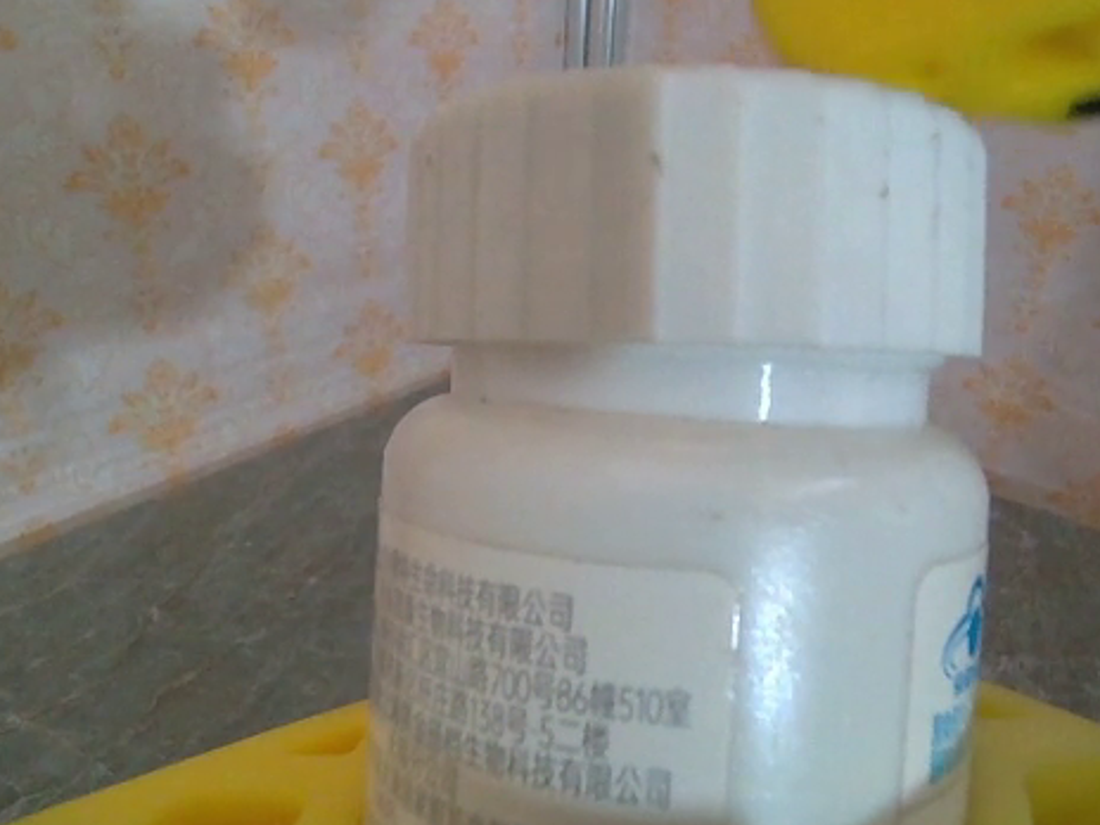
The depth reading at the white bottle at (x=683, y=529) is 5.4 cm.
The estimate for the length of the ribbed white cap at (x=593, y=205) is 4.1 cm.
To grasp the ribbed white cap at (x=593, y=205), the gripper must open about 1.6 cm.
